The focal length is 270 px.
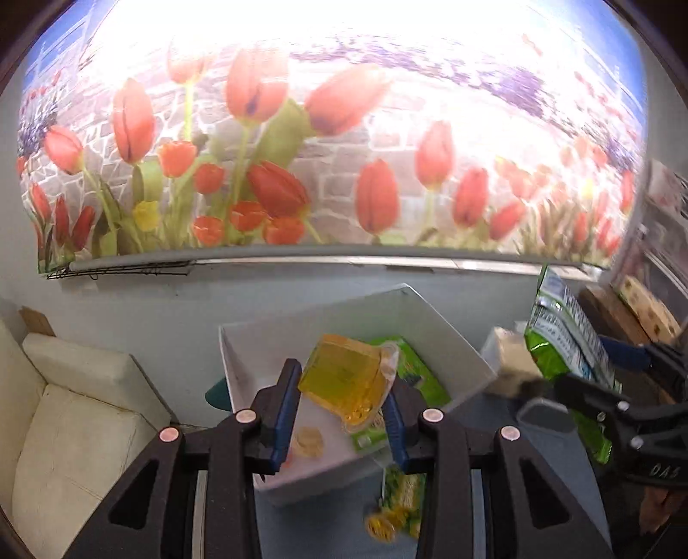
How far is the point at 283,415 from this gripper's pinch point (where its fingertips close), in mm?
55

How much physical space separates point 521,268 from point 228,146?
59.2 cm

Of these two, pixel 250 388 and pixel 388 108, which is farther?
pixel 250 388

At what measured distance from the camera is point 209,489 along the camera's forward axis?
4.5cm

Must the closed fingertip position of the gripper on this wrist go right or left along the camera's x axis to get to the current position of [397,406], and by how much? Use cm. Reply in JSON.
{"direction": "right", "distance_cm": 2.1}

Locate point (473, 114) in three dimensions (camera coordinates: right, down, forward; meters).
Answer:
(0.181, -0.248, 0.261)

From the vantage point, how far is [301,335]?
0.37m

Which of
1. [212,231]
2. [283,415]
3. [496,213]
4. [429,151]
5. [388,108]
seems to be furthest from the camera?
[496,213]

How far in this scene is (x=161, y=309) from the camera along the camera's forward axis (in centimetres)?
45.5

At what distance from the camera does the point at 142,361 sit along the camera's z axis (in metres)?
0.55

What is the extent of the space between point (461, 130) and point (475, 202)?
111 mm

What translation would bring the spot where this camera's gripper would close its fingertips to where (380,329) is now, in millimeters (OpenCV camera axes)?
(68, 19, 302)

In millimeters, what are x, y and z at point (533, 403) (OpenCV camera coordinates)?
(290, 160, 294)

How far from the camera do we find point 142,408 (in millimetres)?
547

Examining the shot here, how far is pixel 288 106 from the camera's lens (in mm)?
254

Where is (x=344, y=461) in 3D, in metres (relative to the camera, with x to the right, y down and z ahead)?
(0.004, 0.135, 0.187)

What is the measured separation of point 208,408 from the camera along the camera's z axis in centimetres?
68.1

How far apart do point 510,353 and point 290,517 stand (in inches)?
15.15

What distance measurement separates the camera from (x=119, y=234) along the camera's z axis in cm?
29.9

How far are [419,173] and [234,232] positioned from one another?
260 mm

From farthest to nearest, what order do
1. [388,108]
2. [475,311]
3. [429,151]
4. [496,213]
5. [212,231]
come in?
1. [475,311]
2. [496,213]
3. [212,231]
4. [429,151]
5. [388,108]

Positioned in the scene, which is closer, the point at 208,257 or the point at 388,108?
the point at 388,108

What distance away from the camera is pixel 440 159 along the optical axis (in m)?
0.30

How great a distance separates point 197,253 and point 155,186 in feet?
0.40

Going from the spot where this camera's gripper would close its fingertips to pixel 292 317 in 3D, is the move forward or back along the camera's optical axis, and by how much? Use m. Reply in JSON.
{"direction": "forward", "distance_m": 0.214}

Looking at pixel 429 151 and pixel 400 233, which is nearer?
pixel 429 151

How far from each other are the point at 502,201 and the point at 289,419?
0.42 m
